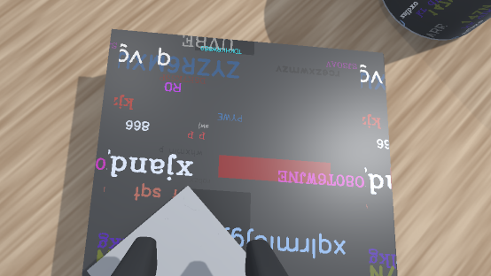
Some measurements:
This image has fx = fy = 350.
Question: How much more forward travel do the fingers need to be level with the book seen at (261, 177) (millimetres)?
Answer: 39 mm.

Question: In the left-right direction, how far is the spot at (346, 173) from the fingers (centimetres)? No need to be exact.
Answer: Right 6 cm.

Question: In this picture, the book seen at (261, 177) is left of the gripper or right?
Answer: Right.

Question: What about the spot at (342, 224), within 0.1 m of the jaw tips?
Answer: Yes.

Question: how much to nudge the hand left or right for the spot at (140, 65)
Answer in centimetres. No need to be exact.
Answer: Left 3 cm.

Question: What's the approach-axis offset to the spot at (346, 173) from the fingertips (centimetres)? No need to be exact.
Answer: 4 cm.

